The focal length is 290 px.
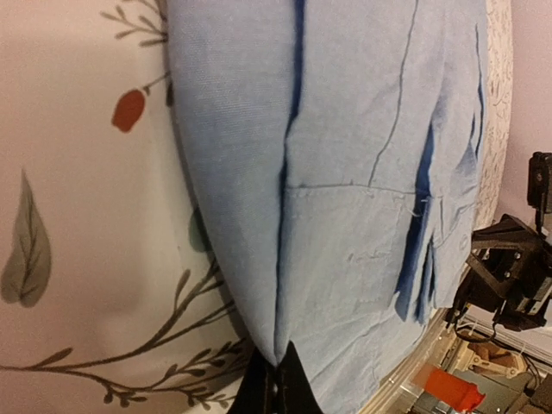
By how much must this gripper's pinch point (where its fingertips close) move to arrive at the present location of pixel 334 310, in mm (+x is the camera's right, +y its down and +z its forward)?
(24, -9, 16)

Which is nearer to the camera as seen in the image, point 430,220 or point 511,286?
point 430,220

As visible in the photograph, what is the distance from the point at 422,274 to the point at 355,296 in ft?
0.22

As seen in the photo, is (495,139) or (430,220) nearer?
(430,220)

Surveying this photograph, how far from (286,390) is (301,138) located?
0.212ft

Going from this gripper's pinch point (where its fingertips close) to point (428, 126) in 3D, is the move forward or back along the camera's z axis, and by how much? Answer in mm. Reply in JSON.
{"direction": "forward", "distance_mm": 33}

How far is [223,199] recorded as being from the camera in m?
0.06

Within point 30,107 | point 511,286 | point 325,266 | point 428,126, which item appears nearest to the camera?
point 30,107

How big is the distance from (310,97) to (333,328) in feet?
0.30

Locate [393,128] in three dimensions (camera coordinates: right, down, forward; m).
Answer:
(0.047, -0.029, 0.106)

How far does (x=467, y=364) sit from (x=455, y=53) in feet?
4.64

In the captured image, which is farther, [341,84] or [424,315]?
[424,315]

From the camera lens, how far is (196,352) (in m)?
0.07

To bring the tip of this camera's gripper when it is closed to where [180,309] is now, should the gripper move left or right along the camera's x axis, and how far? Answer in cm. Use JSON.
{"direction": "left", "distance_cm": 2.3}

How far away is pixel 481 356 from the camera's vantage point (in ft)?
3.18

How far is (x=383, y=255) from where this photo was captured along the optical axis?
0.12 m

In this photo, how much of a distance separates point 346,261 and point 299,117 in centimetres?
5.9

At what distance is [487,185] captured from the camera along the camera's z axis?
1.077 ft

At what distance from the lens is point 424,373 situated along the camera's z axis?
1.539ft

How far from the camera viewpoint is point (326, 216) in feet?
0.30

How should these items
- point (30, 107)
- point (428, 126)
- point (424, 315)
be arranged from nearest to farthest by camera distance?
point (30, 107), point (428, 126), point (424, 315)

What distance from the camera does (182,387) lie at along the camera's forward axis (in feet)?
0.24

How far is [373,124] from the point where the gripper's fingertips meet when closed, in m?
0.09

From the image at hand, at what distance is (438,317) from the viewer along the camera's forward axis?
317mm

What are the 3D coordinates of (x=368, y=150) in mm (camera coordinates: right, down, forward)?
(33, -18, 98)

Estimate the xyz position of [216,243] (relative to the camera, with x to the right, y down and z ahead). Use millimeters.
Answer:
(-13, 9, 67)

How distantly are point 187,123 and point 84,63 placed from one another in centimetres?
2.3
